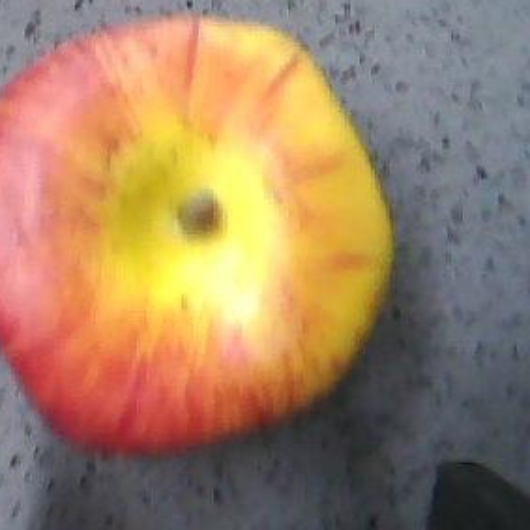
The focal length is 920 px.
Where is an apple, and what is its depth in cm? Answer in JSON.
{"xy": [169, 229], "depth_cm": 13.8}
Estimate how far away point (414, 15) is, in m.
0.210
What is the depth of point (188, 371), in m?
0.136
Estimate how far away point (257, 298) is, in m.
0.137
